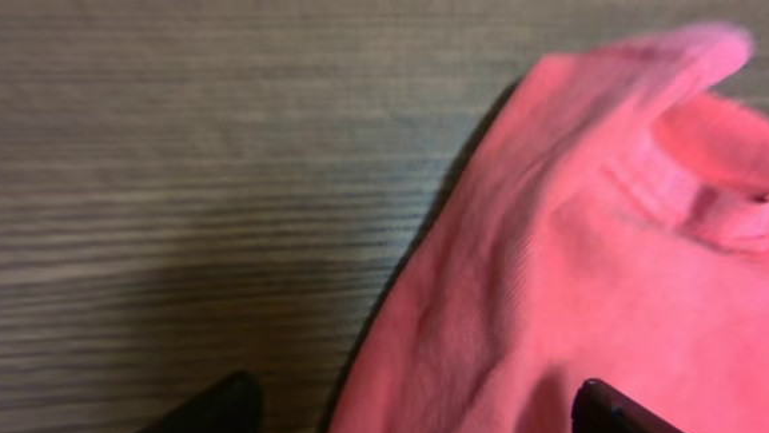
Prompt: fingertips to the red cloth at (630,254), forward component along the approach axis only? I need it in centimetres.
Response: about 3.0 centimetres

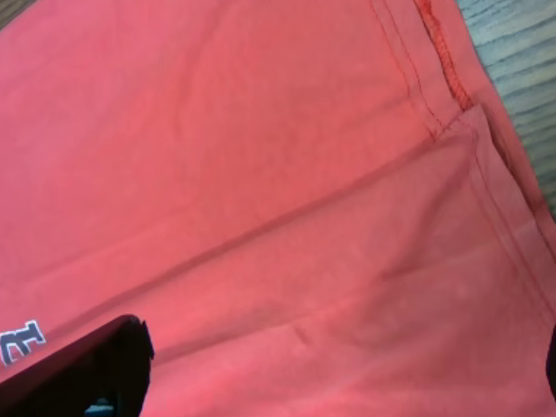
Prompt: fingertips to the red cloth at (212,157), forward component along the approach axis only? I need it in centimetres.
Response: about 17.7 centimetres

